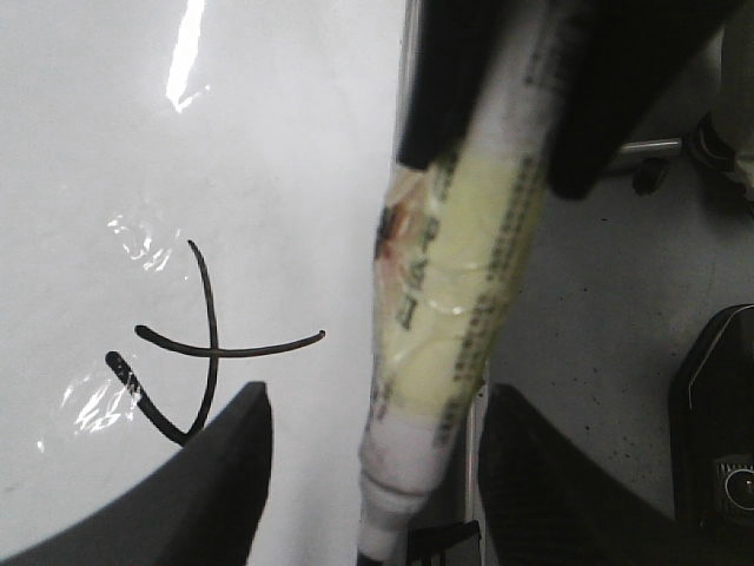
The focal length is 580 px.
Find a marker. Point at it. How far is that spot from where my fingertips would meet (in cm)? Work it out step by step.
Where the fingertips would meet: at (375, 424), depth ≈ 11.6 cm
Marker: at (462, 215), depth ≈ 8.1 cm
Forward = object depth − fingertip depth = 8.1 − 11.6 = -3.5 cm
Right of the fingertips ≈ 1.2 cm
Down from the fingertips ≈ -3.9 cm
Distance = √(forward² + right² + down²) = √((-3.5)² + 1.2² + (-3.9)²) = 5.4 cm
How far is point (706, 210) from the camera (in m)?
1.07
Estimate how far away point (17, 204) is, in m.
0.19
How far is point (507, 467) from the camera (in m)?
0.10
